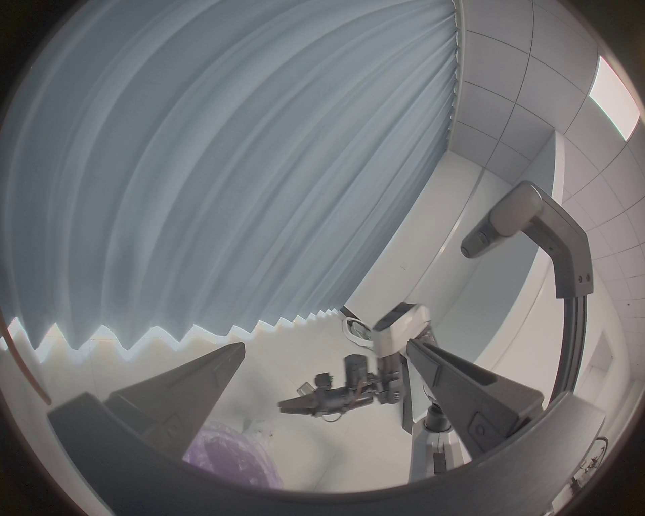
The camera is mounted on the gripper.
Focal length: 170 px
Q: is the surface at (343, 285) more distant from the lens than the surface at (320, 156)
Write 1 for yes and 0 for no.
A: 1
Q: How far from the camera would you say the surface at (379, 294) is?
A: 2.00 metres
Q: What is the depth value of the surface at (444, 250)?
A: 1.72 metres
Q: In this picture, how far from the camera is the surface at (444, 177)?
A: 1.74 metres
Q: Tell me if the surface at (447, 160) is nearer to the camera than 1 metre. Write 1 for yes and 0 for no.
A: 0
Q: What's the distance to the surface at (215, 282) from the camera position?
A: 0.60 metres
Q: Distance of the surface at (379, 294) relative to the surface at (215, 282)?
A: 1.81 metres
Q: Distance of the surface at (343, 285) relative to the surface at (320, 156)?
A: 1.23 metres
